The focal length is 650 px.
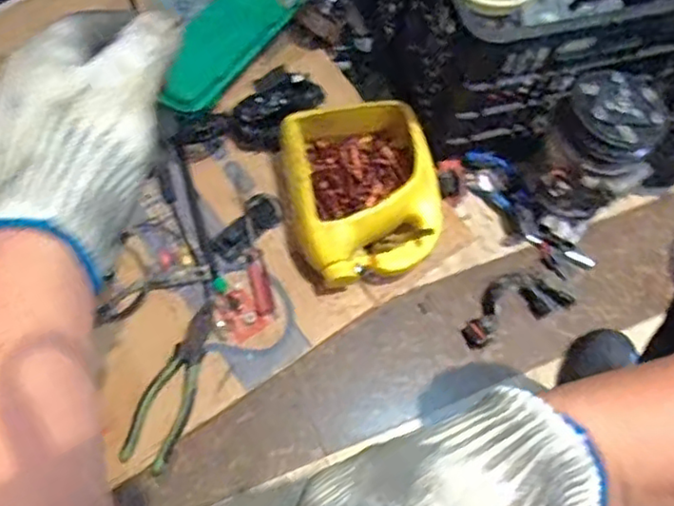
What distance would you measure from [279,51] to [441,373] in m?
0.527

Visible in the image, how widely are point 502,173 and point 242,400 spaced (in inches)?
18.04

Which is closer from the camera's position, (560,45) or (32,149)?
(32,149)

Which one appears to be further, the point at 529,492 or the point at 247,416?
the point at 247,416

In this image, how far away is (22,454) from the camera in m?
0.224

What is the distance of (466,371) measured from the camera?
0.818 metres

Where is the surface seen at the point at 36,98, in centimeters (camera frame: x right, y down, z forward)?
(-12.2, -6.3, 26.7)

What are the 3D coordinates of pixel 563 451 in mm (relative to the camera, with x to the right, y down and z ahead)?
(82, 72, 236)

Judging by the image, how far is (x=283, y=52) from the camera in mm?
979

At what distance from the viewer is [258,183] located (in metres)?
0.888

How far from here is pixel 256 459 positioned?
75.5 cm

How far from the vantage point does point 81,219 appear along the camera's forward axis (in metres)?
0.262

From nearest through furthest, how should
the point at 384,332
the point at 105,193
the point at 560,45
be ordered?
1. the point at 105,193
2. the point at 560,45
3. the point at 384,332

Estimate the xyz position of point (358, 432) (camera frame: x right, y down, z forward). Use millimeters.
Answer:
(26, 214, 781)

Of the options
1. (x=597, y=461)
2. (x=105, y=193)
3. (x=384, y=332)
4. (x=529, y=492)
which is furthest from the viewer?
(x=384, y=332)

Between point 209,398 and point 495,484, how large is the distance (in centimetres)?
59.3

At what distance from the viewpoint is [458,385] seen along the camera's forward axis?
0.814 meters

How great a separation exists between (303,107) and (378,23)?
207 mm

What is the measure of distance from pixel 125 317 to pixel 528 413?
64.5 cm

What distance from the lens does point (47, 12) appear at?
1.020 m

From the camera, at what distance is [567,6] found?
0.856 metres

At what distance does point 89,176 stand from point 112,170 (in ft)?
0.035

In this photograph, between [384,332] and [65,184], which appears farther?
[384,332]
